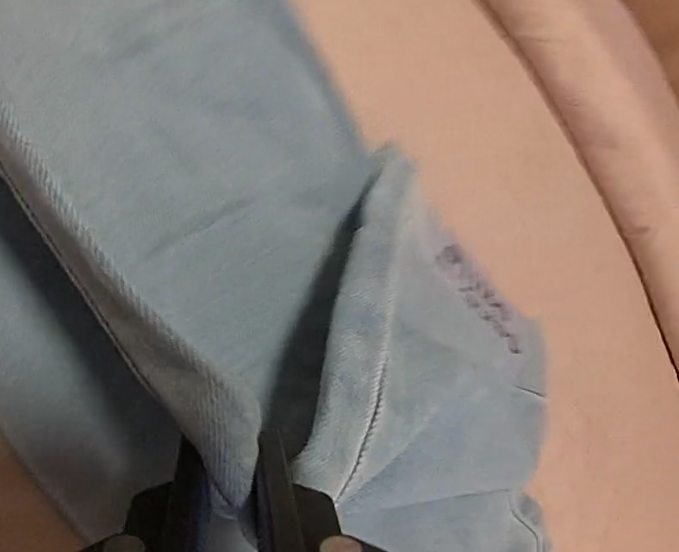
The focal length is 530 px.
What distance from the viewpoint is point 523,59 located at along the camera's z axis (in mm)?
461

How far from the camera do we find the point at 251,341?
139 mm

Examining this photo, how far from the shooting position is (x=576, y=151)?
18.49 inches

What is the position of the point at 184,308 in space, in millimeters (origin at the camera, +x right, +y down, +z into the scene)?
(-39, 8, 133)

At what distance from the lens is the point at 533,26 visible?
45.0 cm

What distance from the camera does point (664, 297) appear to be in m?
0.473

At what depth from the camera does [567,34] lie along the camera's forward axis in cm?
46.8

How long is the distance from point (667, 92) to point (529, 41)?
67.6cm

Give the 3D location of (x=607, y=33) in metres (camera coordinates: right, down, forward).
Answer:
(0.445, -0.384, 0.716)

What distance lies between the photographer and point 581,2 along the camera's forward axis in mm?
684

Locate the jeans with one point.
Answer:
(80, 96)

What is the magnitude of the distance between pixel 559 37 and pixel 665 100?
1.888ft

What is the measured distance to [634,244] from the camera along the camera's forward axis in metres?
0.471
